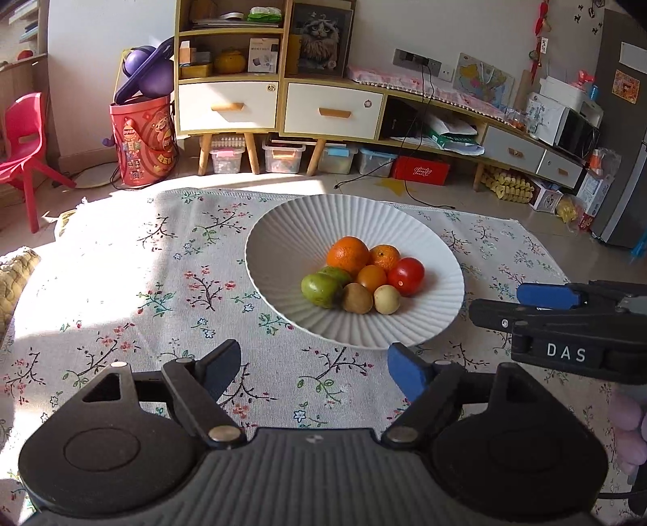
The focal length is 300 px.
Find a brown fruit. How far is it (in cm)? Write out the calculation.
Pixel: (357, 299)
Endpoints: (343, 296), (372, 300)
Apparent span = sqrt((372 - 343)**2 + (300 - 296)**2) = 29 px
Real span ~ 2.5 cm
Distance = focal length * real span / apparent span = 300 * 2.5 / 29 = 25.9 cm
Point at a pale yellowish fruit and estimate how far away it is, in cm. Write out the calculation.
Pixel: (386, 300)
Endpoints: (373, 300), (400, 300)
Apparent span = 400 - 373 = 27 px
Real span ~ 2.3 cm
Distance = focal length * real span / apparent span = 300 * 2.3 / 27 = 25.6 cm
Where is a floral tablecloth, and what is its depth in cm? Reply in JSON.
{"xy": [170, 283], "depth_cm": 27.1}
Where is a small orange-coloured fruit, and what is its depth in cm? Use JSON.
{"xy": [371, 277], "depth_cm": 26.9}
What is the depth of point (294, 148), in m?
1.125
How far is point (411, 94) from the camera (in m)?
0.998
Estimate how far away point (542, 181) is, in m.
1.354
